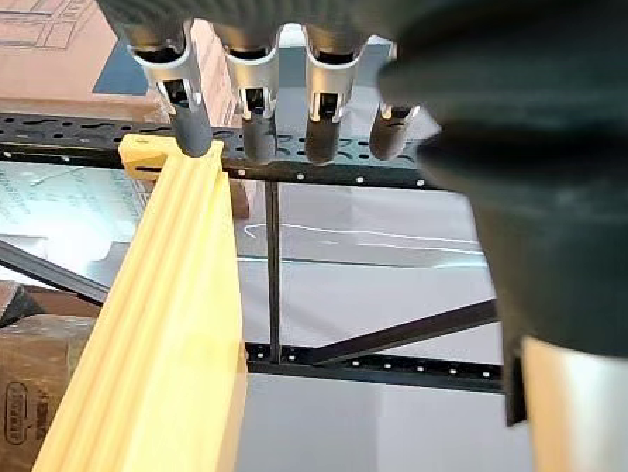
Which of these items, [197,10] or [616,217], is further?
[197,10]

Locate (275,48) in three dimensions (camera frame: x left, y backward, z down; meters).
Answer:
(0.012, -0.128, -0.058)

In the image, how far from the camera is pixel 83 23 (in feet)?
2.165

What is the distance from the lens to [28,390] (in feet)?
1.270

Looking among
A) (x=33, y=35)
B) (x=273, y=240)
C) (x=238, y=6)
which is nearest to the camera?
(x=238, y=6)

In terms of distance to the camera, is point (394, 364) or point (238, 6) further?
point (394, 364)

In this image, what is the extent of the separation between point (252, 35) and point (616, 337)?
0.335ft

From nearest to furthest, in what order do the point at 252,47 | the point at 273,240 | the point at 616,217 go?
the point at 616,217 → the point at 252,47 → the point at 273,240

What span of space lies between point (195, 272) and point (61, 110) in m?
0.374

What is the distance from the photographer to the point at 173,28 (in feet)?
0.332

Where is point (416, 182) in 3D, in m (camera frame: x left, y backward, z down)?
(-0.100, -0.422, -0.053)

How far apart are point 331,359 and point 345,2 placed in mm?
684

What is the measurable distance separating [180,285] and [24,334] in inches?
8.10

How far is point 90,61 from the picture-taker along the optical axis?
601mm

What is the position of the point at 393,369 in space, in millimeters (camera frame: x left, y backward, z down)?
(-128, -701, 219)

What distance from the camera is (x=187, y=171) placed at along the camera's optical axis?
0.386 m

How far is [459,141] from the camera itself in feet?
0.200

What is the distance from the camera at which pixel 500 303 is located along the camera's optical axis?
0.213 ft

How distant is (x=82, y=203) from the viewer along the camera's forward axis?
682 mm

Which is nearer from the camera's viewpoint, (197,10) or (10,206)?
(197,10)

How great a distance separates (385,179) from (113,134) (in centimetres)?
27.5

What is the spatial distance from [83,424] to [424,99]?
26.4 cm

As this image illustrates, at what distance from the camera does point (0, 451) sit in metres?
0.391
